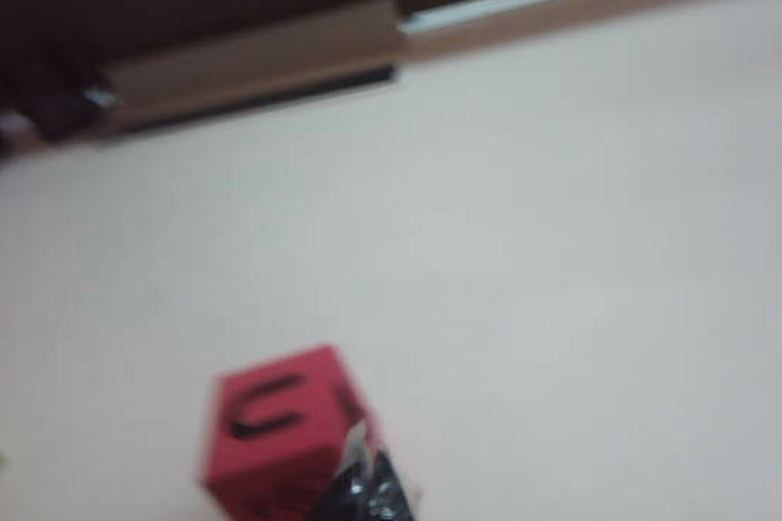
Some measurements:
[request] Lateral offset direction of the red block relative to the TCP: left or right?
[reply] Left.
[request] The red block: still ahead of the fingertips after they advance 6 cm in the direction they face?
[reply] Yes.
